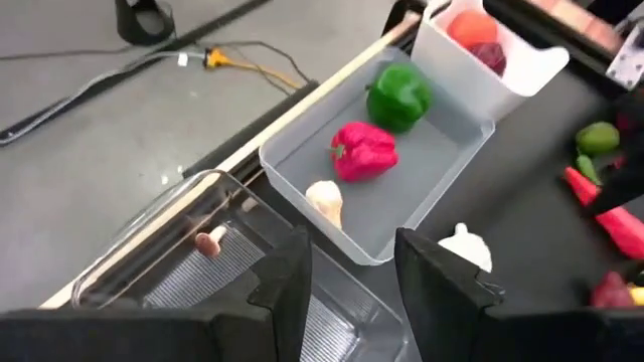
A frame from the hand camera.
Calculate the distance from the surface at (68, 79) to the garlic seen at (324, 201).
Approximately 64.2 in.
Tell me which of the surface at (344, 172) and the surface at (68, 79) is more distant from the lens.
Probably the surface at (68, 79).
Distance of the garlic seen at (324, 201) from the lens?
Close to 14.8 in.
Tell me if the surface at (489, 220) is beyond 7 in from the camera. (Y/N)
Y.
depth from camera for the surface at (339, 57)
Somewhere near 66.7 in.
